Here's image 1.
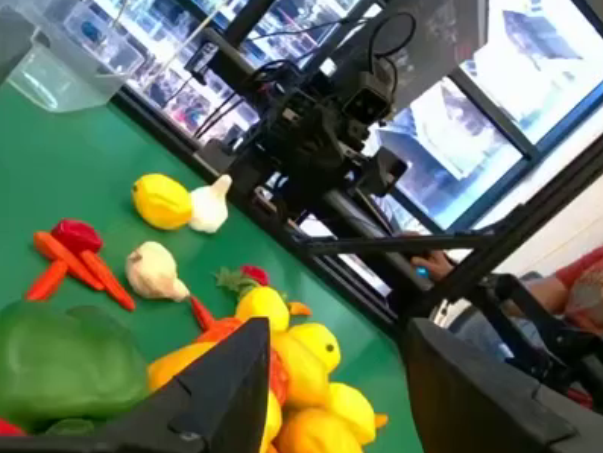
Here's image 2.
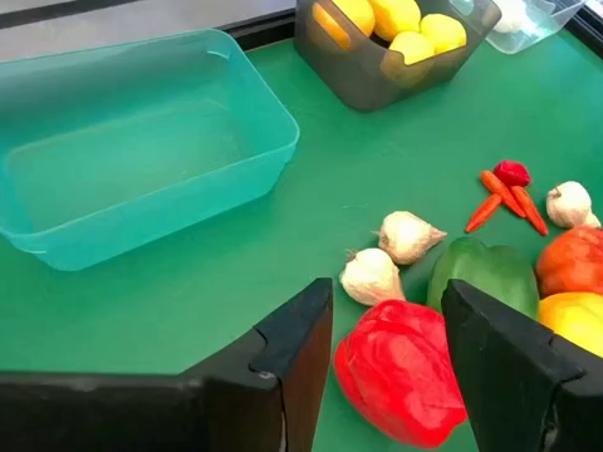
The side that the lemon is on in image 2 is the right.
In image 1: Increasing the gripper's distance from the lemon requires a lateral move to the right.
